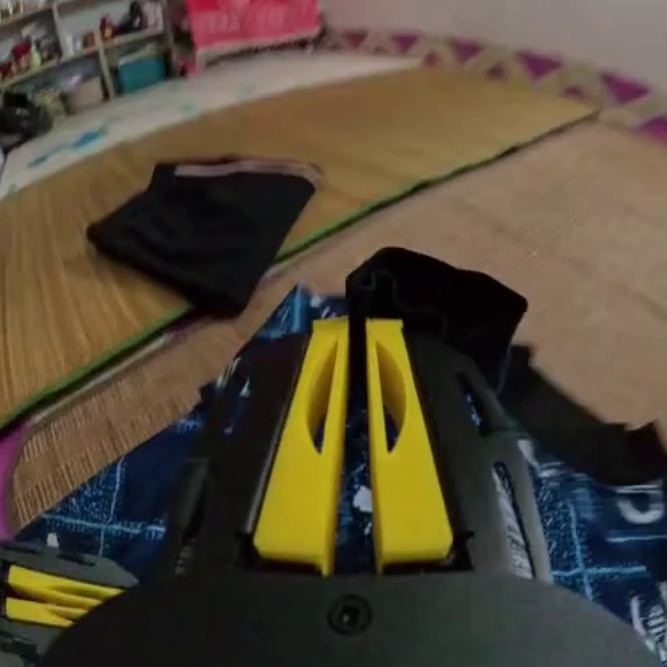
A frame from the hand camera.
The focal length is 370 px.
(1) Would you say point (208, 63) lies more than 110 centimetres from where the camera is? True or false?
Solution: true
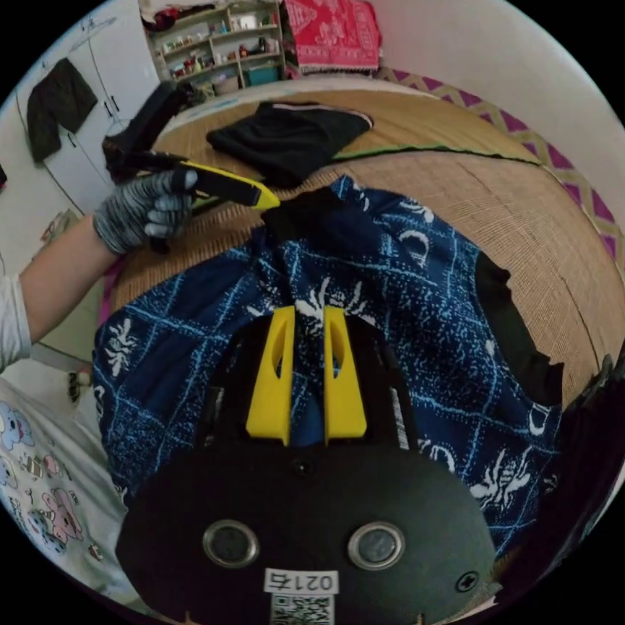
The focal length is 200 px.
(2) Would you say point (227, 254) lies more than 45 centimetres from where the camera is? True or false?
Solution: false
